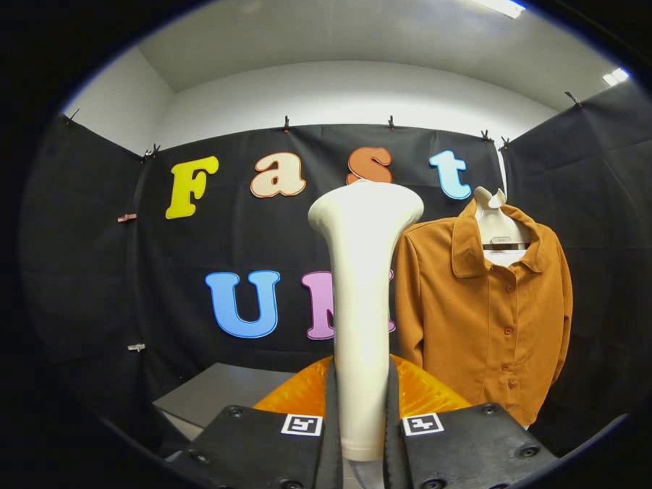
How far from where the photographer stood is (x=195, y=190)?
37.11 inches

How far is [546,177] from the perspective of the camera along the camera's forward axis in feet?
2.346

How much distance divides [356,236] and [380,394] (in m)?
0.101

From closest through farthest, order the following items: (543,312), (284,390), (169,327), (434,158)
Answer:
(284,390), (543,312), (169,327), (434,158)

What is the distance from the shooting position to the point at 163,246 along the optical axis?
2.987 ft

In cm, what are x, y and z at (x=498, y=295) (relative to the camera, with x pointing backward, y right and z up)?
(-34.8, 31.9, -10.9)

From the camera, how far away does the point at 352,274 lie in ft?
0.420

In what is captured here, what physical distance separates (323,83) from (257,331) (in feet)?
5.168

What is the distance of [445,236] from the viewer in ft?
1.310

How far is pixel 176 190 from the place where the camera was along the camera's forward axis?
93.6 centimetres

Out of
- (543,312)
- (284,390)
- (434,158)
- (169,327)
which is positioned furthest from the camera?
(434,158)

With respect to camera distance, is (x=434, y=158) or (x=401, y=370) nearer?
(x=401, y=370)

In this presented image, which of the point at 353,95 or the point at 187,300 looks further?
the point at 353,95

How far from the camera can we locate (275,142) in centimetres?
101.7

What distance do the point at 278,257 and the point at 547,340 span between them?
37.12 inches

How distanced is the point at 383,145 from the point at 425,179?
28.6cm

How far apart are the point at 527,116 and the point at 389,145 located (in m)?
1.475

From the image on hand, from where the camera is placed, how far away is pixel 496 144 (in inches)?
42.90

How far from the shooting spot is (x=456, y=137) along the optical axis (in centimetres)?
108.0

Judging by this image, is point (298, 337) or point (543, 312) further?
point (298, 337)

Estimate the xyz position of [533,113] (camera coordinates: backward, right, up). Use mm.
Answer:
(-1112, 1714, 1396)

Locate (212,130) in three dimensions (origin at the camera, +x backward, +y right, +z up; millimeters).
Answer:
(-1043, -650, 709)

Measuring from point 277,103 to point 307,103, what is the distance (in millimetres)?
168
